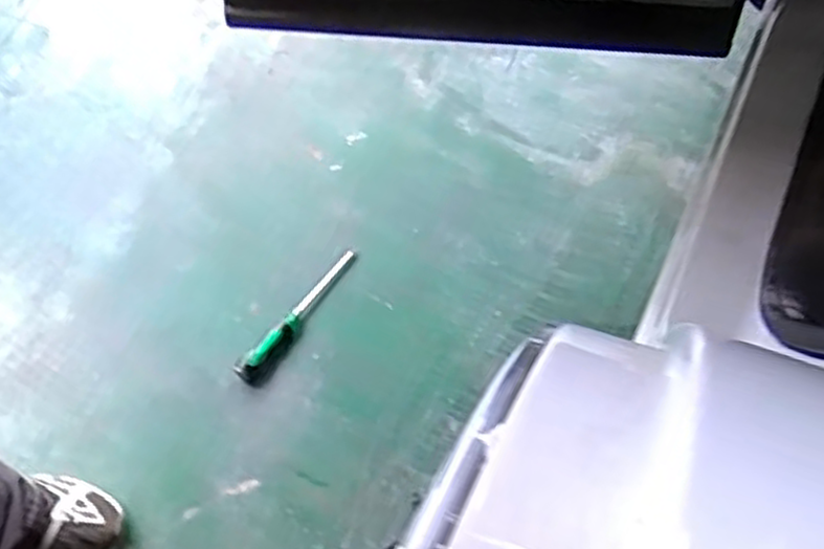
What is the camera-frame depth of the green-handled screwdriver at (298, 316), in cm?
119.2
